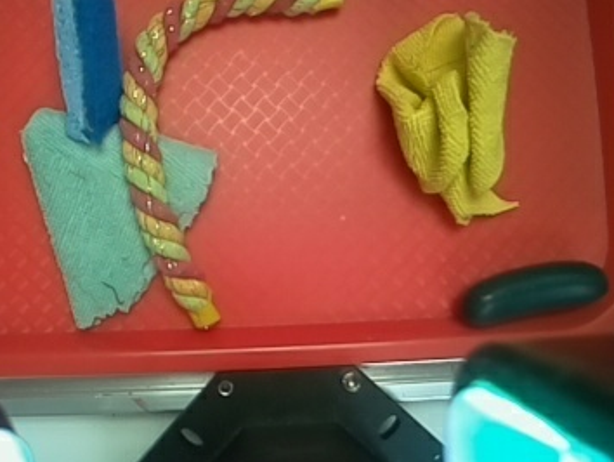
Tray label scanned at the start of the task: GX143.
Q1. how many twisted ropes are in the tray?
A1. just one

Q2. Who's farther from the camera here, the spot at (536, 68) or the yellow cloth @ (450, 117)?
A2. The spot at (536, 68).

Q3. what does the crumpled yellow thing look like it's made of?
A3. textured fabric

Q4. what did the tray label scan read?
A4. The tray label read GX143.

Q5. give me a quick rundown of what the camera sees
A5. A red tray holds a blue foam-like block, a teal cloth, a multicolored twisted rope, a crumpled yellow cloth and a dark green oblong object, with parts of the gripper along the bottom edge.

Q6. how far away is the dark teal pebble @ (533, 292) from the camera in this shot
A6. ~284 millimeters.

